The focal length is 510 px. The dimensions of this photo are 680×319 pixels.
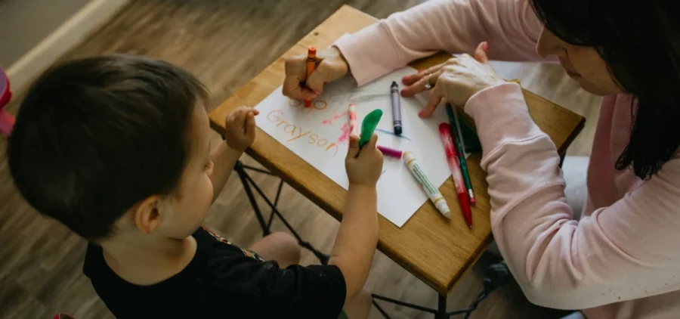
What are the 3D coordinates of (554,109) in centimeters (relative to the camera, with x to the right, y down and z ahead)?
(35, -8, 83)

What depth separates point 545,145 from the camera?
0.72 m

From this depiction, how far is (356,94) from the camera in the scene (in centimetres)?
91

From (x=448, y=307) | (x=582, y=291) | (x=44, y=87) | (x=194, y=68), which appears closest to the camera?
(x=44, y=87)

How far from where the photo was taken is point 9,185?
1705 mm

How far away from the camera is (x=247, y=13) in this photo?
2.13m

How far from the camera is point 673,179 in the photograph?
1.90 feet

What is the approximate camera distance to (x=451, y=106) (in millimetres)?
850

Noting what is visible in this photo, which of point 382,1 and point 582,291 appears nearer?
point 582,291

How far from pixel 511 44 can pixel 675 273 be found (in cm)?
50

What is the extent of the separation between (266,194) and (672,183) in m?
1.18

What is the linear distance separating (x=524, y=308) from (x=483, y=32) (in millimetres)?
735

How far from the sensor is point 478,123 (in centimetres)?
77

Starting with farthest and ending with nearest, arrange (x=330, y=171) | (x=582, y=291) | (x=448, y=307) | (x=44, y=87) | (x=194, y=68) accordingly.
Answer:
(x=194, y=68)
(x=448, y=307)
(x=330, y=171)
(x=582, y=291)
(x=44, y=87)

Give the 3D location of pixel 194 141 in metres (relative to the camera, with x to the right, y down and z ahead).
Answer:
(-0.17, -0.02, 0.59)

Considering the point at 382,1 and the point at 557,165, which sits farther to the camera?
the point at 382,1

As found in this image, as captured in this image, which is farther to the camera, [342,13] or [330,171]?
[342,13]

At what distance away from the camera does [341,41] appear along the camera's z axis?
3.05 feet

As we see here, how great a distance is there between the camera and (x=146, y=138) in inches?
20.8

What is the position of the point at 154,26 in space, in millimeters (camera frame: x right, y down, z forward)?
(-771, -551, 2137)

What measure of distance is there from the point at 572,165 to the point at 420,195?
0.54m

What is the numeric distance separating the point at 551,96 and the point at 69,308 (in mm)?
1596

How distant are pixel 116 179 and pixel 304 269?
0.28 m
